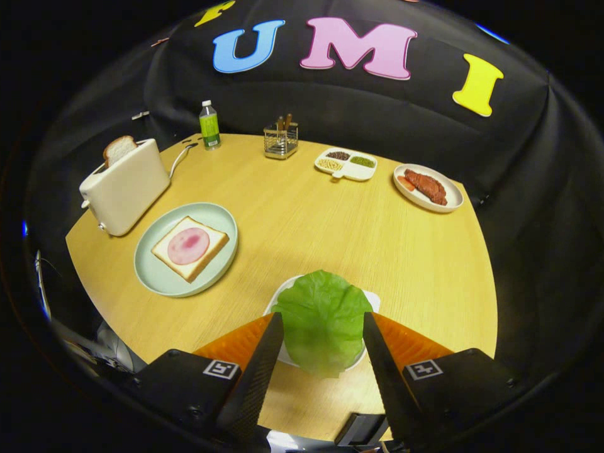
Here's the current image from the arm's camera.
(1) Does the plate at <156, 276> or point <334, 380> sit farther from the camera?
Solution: plate at <156, 276>
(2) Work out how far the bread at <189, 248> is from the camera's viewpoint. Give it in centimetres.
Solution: 30.8
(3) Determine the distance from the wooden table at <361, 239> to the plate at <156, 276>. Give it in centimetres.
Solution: 37.0
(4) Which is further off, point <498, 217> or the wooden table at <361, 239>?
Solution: point <498, 217>
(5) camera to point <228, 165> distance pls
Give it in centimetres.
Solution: 56.5
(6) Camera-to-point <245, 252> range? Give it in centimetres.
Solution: 33.7
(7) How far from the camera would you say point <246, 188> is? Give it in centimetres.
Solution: 47.5
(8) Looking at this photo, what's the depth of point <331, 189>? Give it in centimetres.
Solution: 46.6
